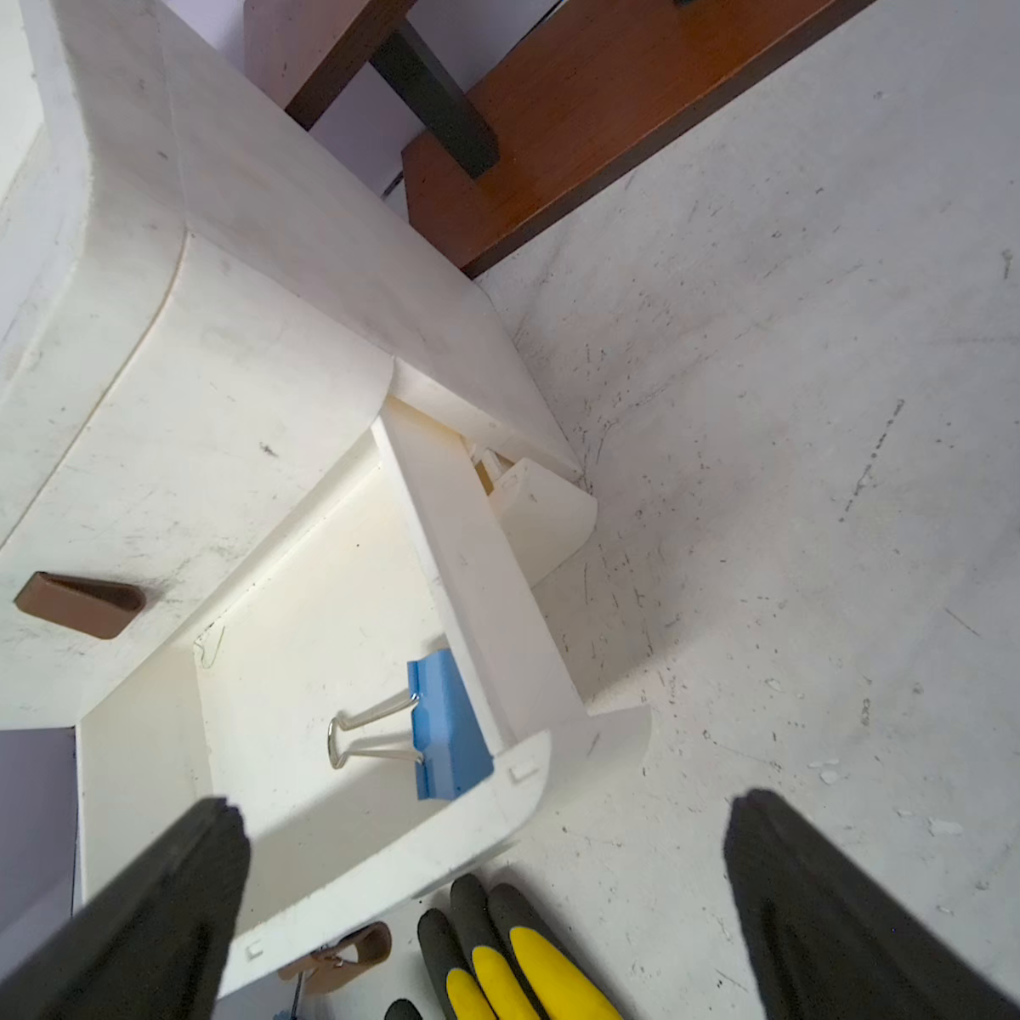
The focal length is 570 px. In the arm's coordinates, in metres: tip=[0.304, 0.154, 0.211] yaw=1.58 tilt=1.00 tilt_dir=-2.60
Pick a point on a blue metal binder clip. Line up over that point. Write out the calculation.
Blue metal binder clip: pixel (451, 759)
Where the gripper would land: (771, 763)
Error right in the image ≈ -0.086 m
Error up in the image ≈ 0.002 m
Image right, in the arm's axes = (cos(yaw), sin(yaw)) = (cos(1.58), sin(1.58)) = (-0.009, 1.000)
Image up, in the arm's axes = (-sin(yaw), cos(yaw)) = (-1.000, -0.009)
Move = error right × image right + error up × image up = -0.086 × (-0.009, 1.000) + 0.002 × (-1.000, -0.009) = (-0.001, -0.086) m
New position = tip + move = (0.304, 0.154) + (-0.001, -0.086) = (0.303, 0.068) m
Distance to move = √((-0.001)² + (-0.086)²) = 0.086 m
Lined up to begin with (within 0.02 m)? 0.086 ≥ 0.02, so no
